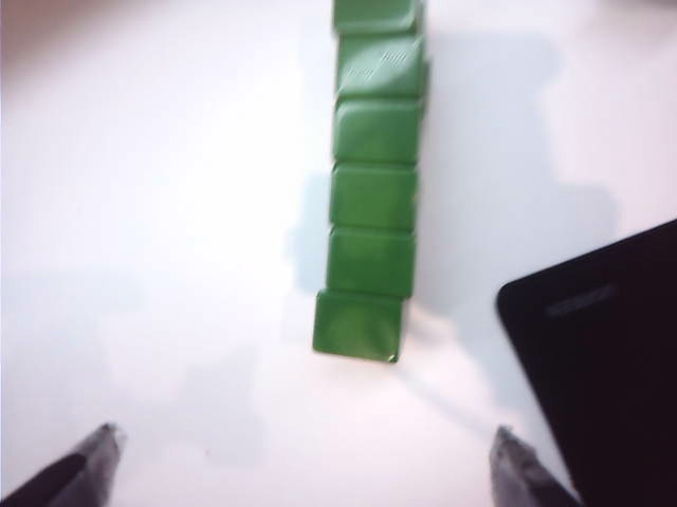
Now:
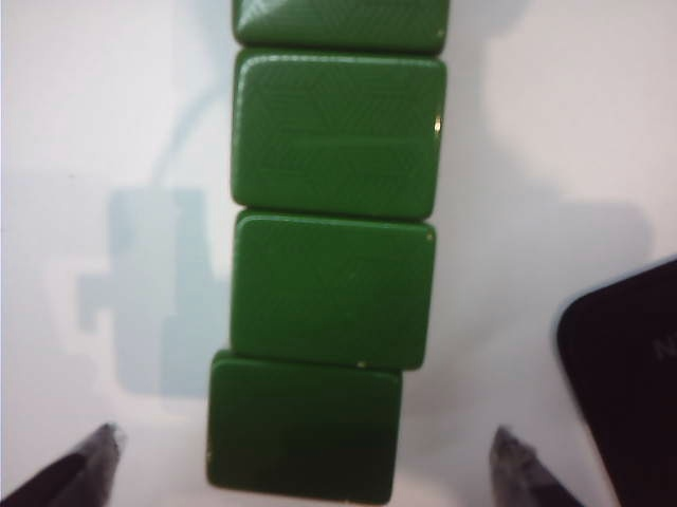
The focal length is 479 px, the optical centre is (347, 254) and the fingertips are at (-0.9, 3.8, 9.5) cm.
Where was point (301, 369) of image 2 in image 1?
[356, 296]
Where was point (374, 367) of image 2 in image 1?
[389, 295]
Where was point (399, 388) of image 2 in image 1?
[401, 305]
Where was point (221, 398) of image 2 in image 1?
[320, 311]
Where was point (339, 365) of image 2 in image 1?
[373, 294]
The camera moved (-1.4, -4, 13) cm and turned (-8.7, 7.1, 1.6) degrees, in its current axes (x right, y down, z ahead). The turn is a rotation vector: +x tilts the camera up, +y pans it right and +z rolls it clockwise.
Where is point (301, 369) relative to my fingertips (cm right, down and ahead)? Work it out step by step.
In image 1: (356, 296)
Lens distortion: small
Without the rotation = (356, 296) rotated by (8.7, -7.1, -1.6) degrees = (297, 224)
Shift in y = 224 - 369 = -145 px
Pixels from centre = 224 - 254 = -30 px
Depth = (focal length * move down - pixels from centre * move ahead) / shift = (479 * (-4) - (-30) * 13) / (-145) = (-1916 - (-390)) / (-145) = -1526 / (-145) = 10.5 cm
Right of the camera = (x - centre x) * depth / focal length = (301 - 347) * 10.5 / 479 = -1.0 cm
Down from the camera = (y - centre y) * depth / focal length = (369 - 254) * 10.5 / 479 = 2.5 cm
From the fingertips = (right, down, depth) - fingertips = (-1.0, 2.5, 10.5) - (-0.9, 3.8, 9.5) = (-0.1, -1.3, 1.0) cm
Would the fingertips close on that exact spot? no
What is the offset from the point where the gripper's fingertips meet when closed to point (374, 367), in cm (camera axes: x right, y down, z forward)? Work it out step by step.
In image 1: (389, 295)
Lens distortion: small
Without the rotation = (389, 295) rotated by (8.7, -7.1, -1.6) degrees = (330, 222)
Shift in y = 222 - 367 = -145 px
Pixels from centre = 222 - 254 = -32 px
Depth = (focal length * move down - pixels from centre * move ahead) / shift = (479 * (-4) - (-32) * 13) / (-145) = (-1916 - (-416)) / (-145) = -1500 / (-145) = 10.3 cm
Right of the camera = (x - centre x) * depth / focal length = (374 - 347) * 10.3 / 479 = 0.6 cm
Down from the camera = (y - centre y) * depth / focal length = (367 - 254) * 10.3 / 479 = 2.4 cm
From the fingertips = (right, down, depth) - fingertips = (0.6, 2.4, 10.3) - (-0.9, 3.8, 9.5) = (1.5, -1.4, 0.8) cm
Would the fingertips close on that exact spot? maybe
